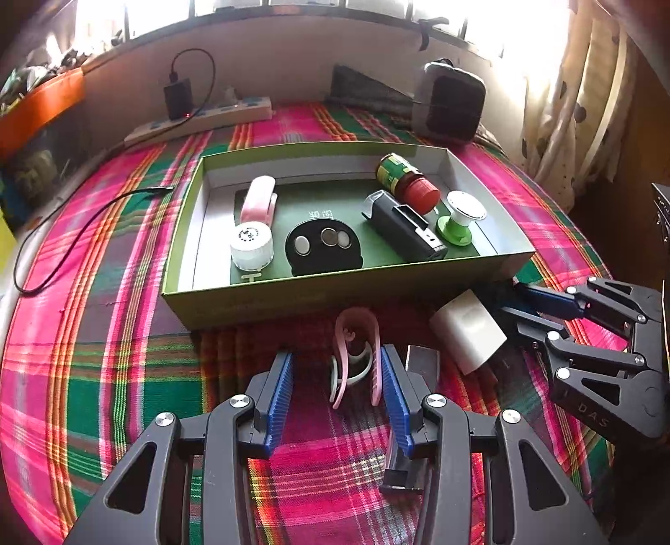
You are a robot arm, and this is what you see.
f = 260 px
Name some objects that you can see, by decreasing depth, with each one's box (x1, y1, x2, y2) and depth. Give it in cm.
- white power strip: [124, 97, 273, 148]; 31.2 cm
- black speaker: [412, 60, 486, 143]; 27.8 cm
- pink clip: [240, 176, 277, 227]; 16.0 cm
- green cardboard box: [162, 142, 534, 330]; 14.5 cm
- white cylinder: [230, 221, 273, 272]; 14.3 cm
- pink clip: [333, 307, 382, 409]; 13.4 cm
- white cylinder: [429, 290, 506, 375]; 12.1 cm

